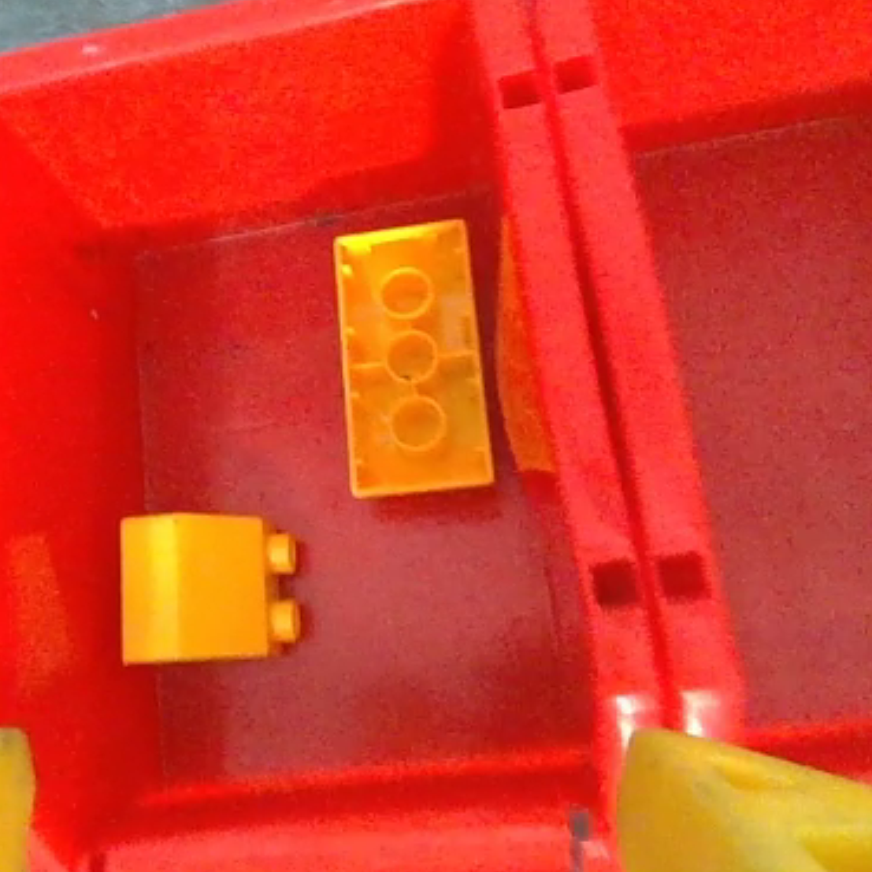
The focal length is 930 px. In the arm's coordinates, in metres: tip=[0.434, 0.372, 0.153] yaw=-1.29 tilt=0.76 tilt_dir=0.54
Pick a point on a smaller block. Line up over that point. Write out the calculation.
Smaller block: pixel (197, 589)
Going straight down, the gripper lands at: (455, 729)
Gap right in the picture ≈ -0.052 m
Gap up in the picture ≈ 0.030 m
Picture right, in the arm's axes = (cos(yaw), sin(yaw)) = (cos(-1.29), sin(-1.29)) = (0.277, -0.961)
Picture up, in the arm's axes = (-sin(yaw), cos(yaw)) = (0.961, 0.277)
Move = gap right × picture right + gap up × picture up = -0.052 × (0.277, -0.961) + 0.030 × (0.961, 0.277) = (0.014, 0.058) m
Goal = tip + move = (0.434, 0.372) + (0.014, 0.058) = (0.448, 0.430) m
Distance to move = √(0.014² + 0.058²) = 0.060 m
Lined up before moving (within 0.02 m)? 0.060 ≥ 0.02, so no
